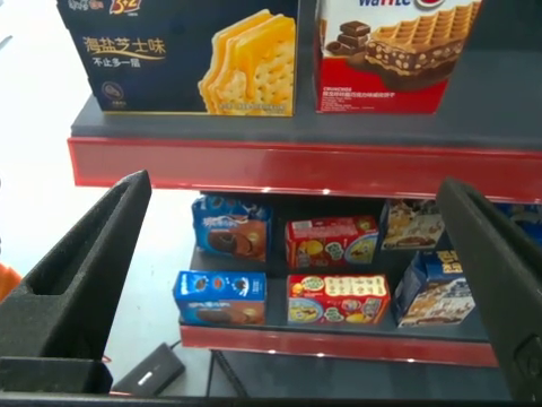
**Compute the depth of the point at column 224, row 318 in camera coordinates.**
Roughly 54.7 cm.

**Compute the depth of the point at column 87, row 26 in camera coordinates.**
Roughly 23.6 cm.

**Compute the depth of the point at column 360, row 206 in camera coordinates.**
Roughly 63.4 cm.

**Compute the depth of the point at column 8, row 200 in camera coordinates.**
Roughly 141.6 cm.

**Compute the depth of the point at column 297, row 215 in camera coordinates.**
Roughly 62.9 cm.

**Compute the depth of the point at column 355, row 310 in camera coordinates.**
Roughly 53.8 cm.

